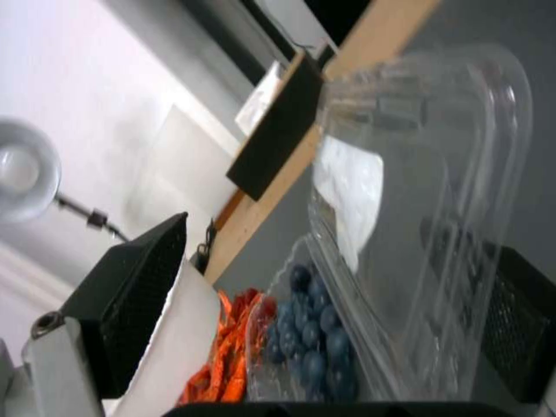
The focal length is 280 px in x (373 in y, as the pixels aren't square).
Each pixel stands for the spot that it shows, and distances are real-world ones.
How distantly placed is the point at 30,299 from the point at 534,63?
1061 millimetres

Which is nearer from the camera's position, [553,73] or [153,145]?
[553,73]

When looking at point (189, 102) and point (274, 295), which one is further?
point (189, 102)

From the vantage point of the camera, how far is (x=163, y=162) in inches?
29.47

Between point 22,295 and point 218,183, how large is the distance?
577mm

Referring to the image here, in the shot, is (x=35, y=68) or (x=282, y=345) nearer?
(x=282, y=345)

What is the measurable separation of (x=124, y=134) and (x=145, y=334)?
0.757 metres

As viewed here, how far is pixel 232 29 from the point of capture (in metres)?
0.735

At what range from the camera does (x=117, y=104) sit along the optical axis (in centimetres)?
69.1

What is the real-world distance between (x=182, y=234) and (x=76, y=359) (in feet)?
0.185

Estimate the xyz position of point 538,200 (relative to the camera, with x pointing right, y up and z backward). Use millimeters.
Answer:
(144, 4, -153)

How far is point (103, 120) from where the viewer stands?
713mm

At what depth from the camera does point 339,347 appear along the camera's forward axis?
193 mm

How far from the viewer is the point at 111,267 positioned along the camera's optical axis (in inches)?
3.22

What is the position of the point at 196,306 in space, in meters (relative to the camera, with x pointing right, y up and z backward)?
(-0.120, -0.107, -0.415)

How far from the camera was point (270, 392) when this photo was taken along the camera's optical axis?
0.256 meters

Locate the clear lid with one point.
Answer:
[417,191]

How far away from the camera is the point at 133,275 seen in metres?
0.080
